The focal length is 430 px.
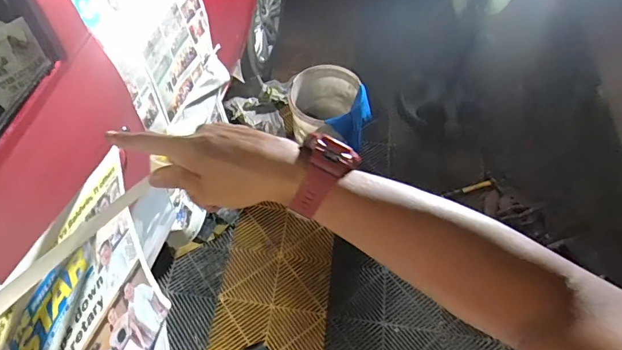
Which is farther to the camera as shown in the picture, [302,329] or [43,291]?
[302,329]

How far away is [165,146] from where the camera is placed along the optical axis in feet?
1.25

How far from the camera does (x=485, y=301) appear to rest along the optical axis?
0.34 meters

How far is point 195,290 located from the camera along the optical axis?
5.109ft

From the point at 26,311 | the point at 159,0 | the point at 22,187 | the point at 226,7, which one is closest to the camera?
the point at 26,311

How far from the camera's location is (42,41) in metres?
0.73

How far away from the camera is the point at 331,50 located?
2225mm

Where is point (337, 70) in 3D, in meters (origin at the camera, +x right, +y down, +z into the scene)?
(0.107, -0.432, 1.800)

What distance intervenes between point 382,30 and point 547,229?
109.7 centimetres

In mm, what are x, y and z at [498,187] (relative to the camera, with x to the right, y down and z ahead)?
(778, 54, 1878)

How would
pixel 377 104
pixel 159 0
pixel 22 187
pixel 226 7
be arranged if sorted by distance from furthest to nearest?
pixel 377 104 → pixel 226 7 → pixel 159 0 → pixel 22 187

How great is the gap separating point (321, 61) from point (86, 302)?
200.0cm

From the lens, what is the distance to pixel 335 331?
1518mm

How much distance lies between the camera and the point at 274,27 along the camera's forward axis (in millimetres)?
2134

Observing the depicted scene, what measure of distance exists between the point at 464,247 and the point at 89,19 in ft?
2.69

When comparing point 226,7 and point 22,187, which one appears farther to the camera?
point 226,7

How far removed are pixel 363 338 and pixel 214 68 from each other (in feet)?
3.42

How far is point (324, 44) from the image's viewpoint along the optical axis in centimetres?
223.0

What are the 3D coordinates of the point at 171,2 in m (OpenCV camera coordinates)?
(-0.355, -0.438, 1.062)

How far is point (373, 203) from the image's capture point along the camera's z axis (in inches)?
14.72

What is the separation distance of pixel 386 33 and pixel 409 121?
0.43 m

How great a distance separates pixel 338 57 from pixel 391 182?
193.5 cm

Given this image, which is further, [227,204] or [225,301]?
[225,301]
